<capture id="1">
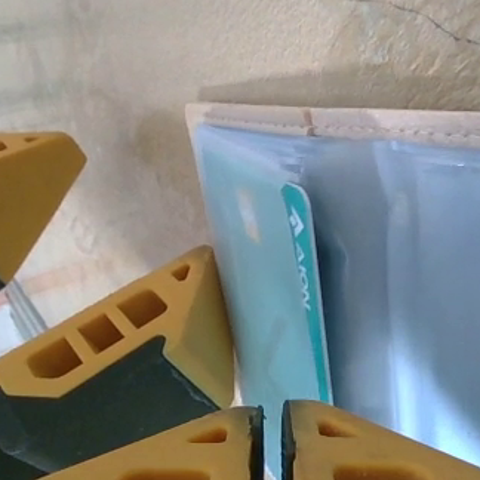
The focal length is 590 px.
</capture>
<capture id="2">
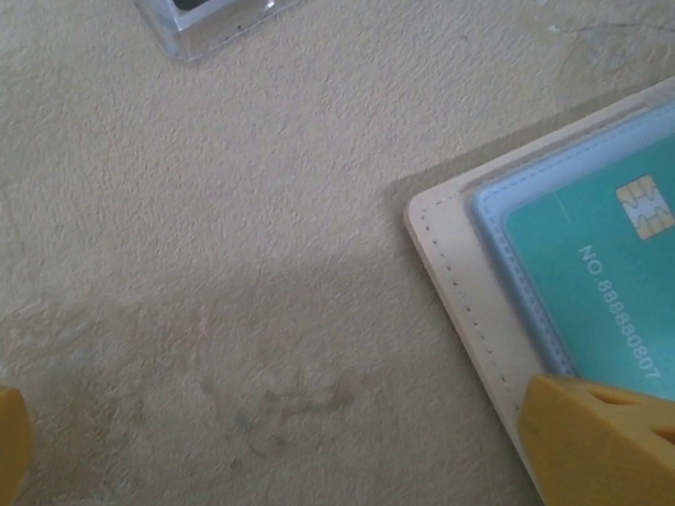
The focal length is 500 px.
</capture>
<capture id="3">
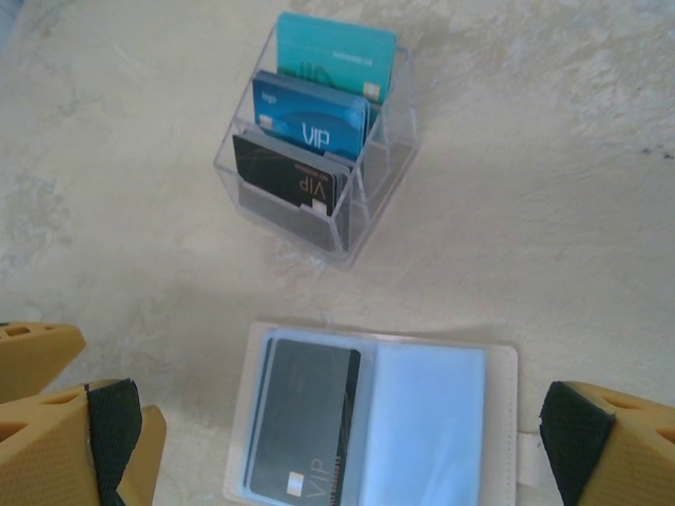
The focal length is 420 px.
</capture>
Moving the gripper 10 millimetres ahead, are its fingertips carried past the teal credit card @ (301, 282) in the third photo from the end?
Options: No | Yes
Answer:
No
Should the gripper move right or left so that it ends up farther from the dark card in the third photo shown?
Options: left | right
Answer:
right
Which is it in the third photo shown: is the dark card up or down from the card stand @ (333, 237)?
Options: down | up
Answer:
down
